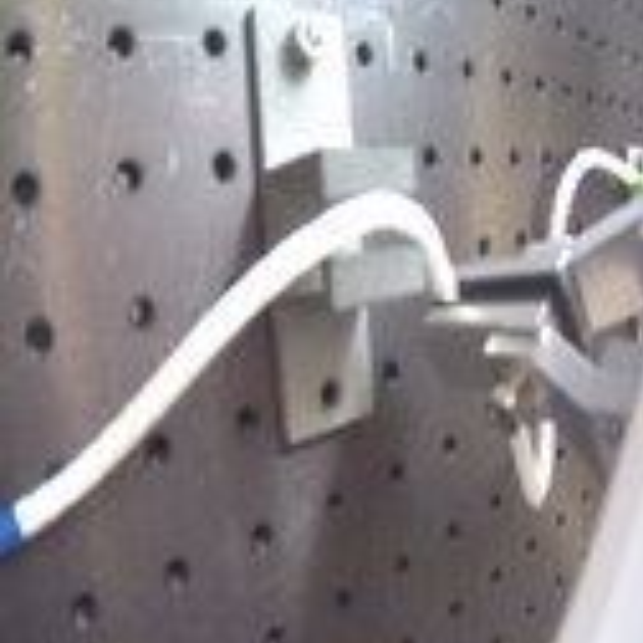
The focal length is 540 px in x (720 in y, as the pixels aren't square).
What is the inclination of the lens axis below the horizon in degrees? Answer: roughly 55°
